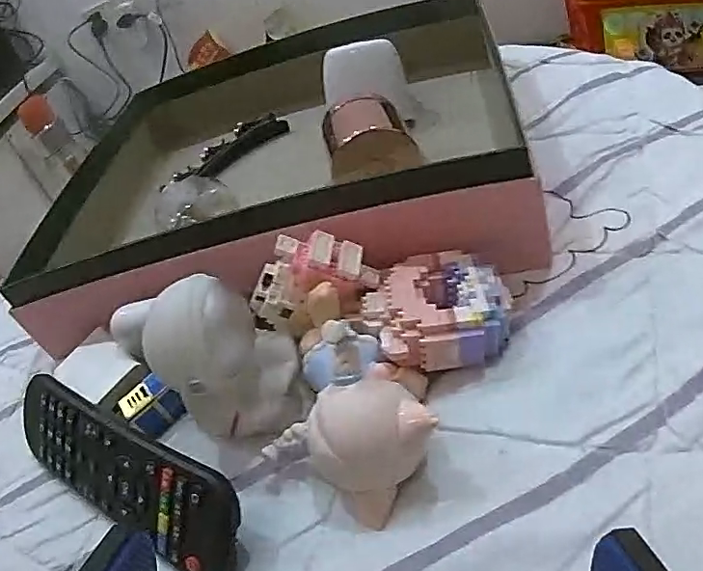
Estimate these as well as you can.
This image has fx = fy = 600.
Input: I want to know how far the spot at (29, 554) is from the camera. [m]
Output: Roughly 0.222 m from the viewpoint.
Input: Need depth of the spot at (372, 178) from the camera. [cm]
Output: The camera is 23.1 cm from the spot at (372, 178).
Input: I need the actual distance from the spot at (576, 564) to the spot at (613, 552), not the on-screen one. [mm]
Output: Close to 68 mm.
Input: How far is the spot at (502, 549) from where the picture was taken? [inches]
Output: Depth: 6.5 in.
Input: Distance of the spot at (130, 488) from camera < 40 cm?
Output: Yep.
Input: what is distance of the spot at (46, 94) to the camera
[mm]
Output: Estimated at 1235 mm.
